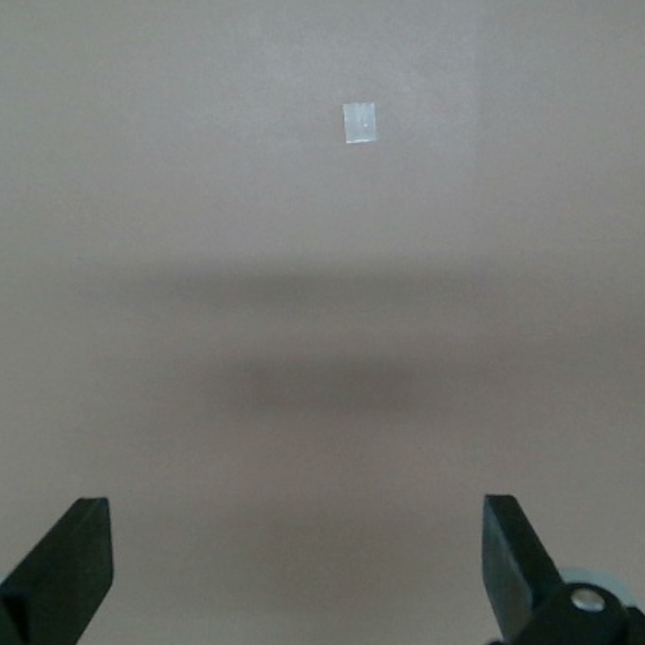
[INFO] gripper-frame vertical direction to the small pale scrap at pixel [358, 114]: Up.
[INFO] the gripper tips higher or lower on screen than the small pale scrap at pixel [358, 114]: Lower.
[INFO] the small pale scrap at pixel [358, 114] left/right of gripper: Right.
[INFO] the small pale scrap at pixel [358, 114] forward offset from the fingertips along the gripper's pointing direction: 0.339 meters.
